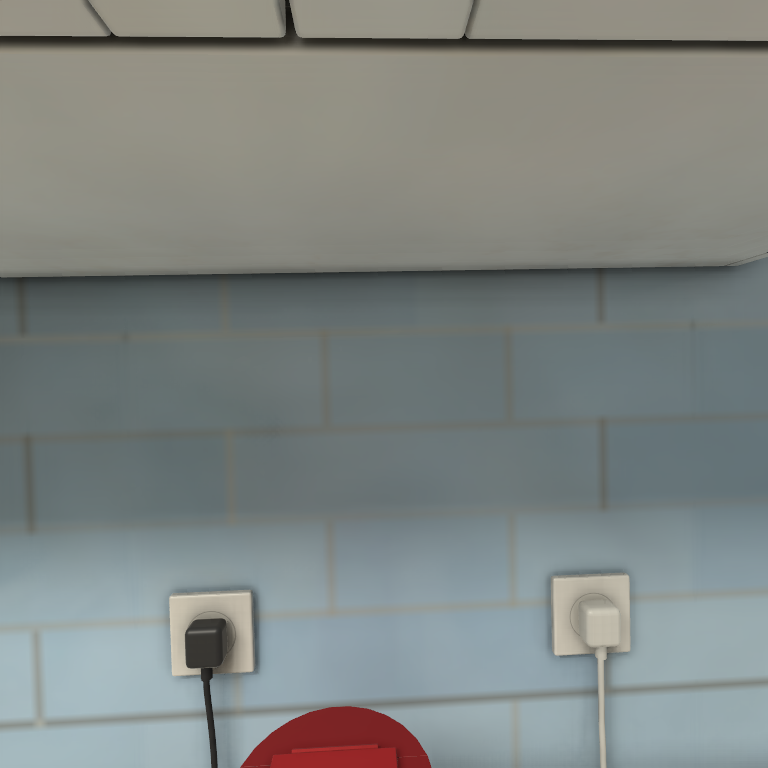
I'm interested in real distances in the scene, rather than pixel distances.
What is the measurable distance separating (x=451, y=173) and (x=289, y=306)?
252 mm

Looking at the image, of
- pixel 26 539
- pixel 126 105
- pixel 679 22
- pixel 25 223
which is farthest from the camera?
pixel 26 539

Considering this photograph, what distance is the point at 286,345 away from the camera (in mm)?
437

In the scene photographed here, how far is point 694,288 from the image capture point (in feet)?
1.49

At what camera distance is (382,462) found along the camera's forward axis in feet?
1.46

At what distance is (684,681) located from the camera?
1.517 feet

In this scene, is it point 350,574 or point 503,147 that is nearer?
point 503,147

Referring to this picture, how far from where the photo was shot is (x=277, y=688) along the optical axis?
44.4 centimetres

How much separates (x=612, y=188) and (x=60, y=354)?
0.51 metres

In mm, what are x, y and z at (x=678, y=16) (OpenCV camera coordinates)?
(92, -115, 131)

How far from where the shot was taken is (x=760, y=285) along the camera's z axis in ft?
1.50

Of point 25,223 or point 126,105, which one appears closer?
point 126,105

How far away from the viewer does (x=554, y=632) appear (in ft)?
1.47

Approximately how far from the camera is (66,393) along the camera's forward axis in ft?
1.41

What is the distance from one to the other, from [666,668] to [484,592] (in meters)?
0.22

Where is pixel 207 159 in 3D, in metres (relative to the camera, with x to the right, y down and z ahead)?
(-0.086, -0.110, 0.206)

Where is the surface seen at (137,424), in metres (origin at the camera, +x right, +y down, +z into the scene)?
(-0.254, 0.042, 0.433)

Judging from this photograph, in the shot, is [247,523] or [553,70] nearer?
[553,70]

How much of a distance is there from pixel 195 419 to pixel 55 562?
0.672 ft

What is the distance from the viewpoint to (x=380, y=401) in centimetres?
44.3

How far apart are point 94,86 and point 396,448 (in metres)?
0.36

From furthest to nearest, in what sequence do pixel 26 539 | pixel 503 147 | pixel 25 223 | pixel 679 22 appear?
1. pixel 26 539
2. pixel 25 223
3. pixel 503 147
4. pixel 679 22

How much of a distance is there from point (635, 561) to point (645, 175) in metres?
0.40
